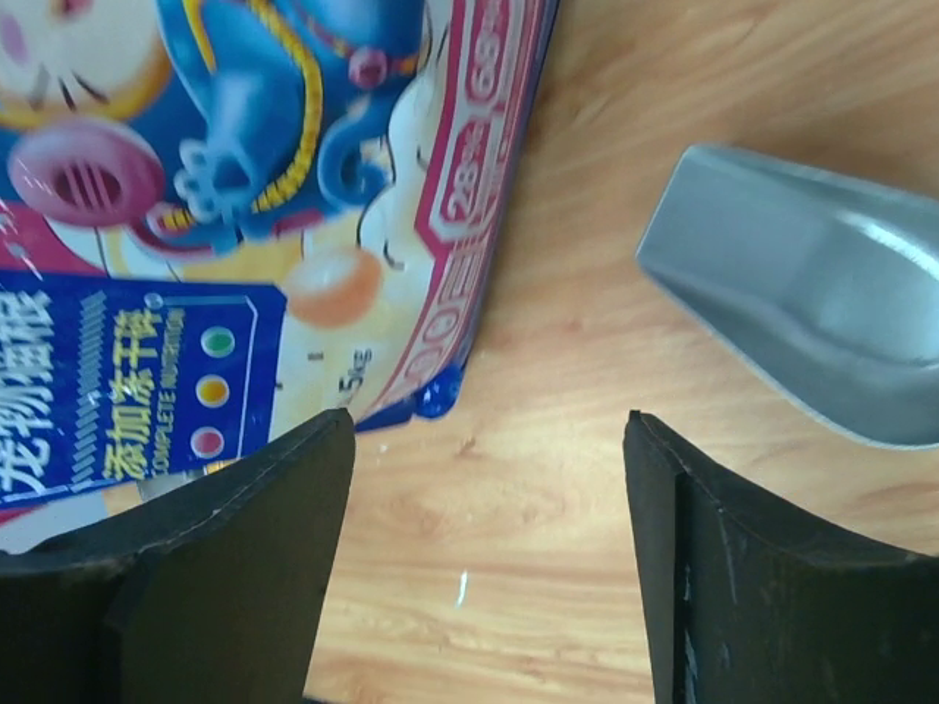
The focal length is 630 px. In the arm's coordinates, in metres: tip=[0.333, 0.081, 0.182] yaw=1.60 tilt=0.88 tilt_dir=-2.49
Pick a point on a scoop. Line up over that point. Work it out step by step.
Scoop: at (872, 294)
Where the gripper would land: (710, 327)
Gap right in the image ≈ 0.063 m
Gap up in the image ≈ 0.019 m
Image right, in the arm's axes = (cos(yaw), sin(yaw)) = (cos(1.60), sin(1.60)) = (-0.029, 1.000)
Image up, in the arm's axes = (-sin(yaw), cos(yaw)) = (-1.000, -0.029)
Move = gap right * image right + gap up * image up = 0.063 * (-0.029, 1.000) + 0.019 * (-1.000, -0.029) = (-0.021, 0.062) m
Target = tip + move = (0.333, 0.081) + (-0.021, 0.062) = (0.312, 0.143) m
Distance to move = sqrt((-0.021)^2 + 0.062^2) = 0.065 m
Lined up already (within 0.02 m)? 0.065 >= 0.02, so no
